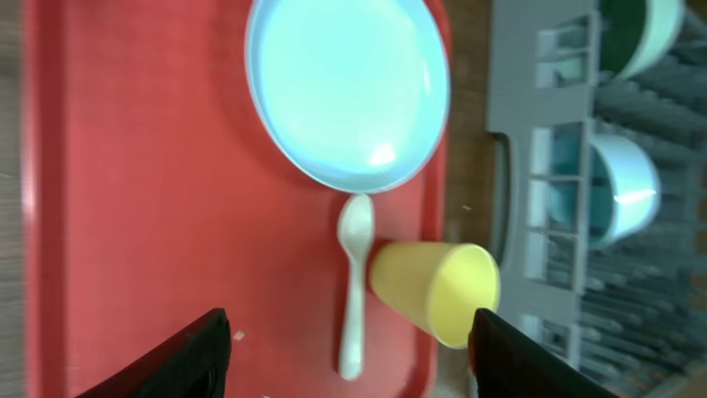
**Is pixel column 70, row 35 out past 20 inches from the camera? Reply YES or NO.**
NO

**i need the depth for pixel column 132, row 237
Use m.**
0.219 meters

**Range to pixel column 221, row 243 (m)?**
0.248 meters

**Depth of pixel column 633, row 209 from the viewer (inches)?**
12.2 inches

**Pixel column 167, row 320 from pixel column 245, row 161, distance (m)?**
0.116 meters

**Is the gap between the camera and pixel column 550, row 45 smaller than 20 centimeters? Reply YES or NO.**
NO

